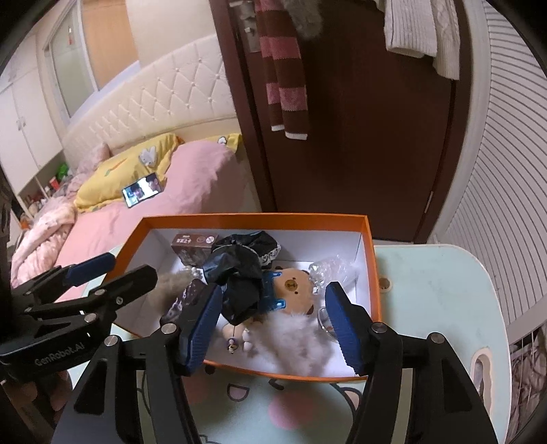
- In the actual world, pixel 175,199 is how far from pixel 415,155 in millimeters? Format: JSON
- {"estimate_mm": 792}
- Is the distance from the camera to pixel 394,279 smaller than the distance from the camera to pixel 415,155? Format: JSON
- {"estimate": true}
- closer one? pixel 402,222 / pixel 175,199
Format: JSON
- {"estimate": "pixel 175,199"}
